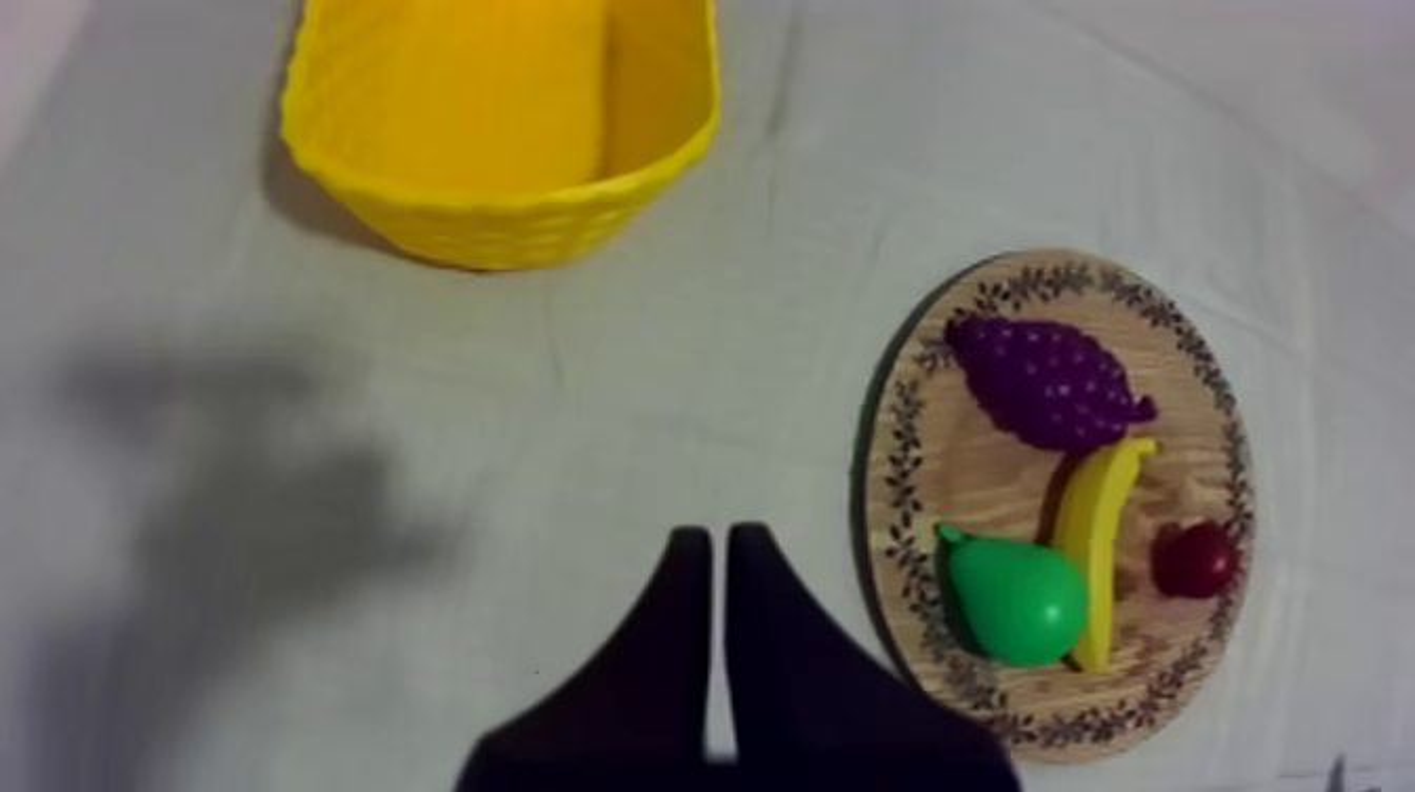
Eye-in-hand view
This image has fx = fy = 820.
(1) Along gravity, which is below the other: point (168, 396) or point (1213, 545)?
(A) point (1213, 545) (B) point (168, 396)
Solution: B
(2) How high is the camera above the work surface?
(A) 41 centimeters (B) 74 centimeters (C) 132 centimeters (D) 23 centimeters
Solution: A
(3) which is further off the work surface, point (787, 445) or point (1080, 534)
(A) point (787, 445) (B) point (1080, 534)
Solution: B
